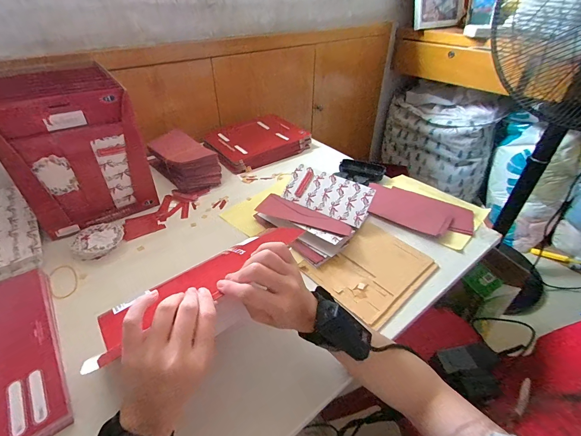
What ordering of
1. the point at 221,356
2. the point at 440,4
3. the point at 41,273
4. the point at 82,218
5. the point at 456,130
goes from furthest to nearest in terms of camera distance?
the point at 440,4 > the point at 456,130 > the point at 82,218 > the point at 41,273 > the point at 221,356

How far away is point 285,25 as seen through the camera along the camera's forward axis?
3.125 feet

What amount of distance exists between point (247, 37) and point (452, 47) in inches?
32.65

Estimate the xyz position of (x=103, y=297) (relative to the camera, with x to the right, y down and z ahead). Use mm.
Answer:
(-295, 126, 473)

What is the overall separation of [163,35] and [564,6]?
92.7cm

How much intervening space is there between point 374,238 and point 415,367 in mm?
251

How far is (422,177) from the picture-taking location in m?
1.458

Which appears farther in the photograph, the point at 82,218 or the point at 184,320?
the point at 82,218

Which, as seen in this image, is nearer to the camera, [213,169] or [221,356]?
[221,356]

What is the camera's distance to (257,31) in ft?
2.966

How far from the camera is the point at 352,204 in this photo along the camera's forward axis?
23.45 inches

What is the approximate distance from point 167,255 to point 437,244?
1.658 feet

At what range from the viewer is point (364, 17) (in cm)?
116.2

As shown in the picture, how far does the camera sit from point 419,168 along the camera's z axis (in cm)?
143.9

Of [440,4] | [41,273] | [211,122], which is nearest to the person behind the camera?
[41,273]

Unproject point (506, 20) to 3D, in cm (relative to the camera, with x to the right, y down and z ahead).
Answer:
(54.7, -50.1, 75.9)

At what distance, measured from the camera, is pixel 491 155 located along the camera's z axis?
1286mm

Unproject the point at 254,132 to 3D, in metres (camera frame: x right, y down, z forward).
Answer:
(-0.107, -0.249, 0.875)

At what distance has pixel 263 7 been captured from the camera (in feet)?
2.894

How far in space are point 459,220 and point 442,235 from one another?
0.083 metres

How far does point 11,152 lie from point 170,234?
0.264 meters

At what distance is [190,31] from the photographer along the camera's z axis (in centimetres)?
77.8

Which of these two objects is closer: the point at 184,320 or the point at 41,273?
the point at 184,320
